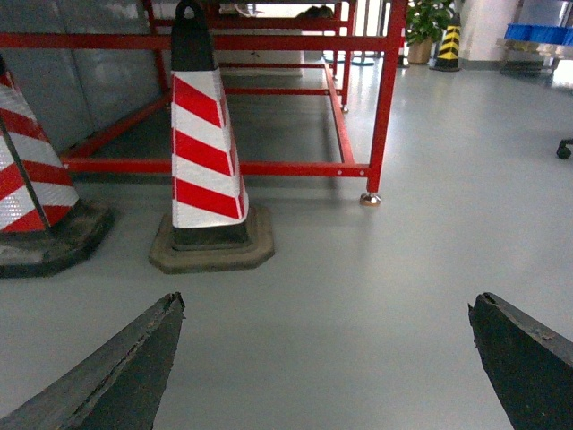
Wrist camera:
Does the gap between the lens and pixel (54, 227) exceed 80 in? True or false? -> false
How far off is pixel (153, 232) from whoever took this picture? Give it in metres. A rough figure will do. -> The camera is 1.16 m from pixel (153, 232).
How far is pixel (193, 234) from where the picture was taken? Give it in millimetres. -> 1016 mm or so.
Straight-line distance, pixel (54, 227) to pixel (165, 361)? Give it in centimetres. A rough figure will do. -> I'd say 112 cm.
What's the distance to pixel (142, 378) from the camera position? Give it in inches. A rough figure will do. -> Close to 3 in.
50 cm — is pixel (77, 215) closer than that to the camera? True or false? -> false
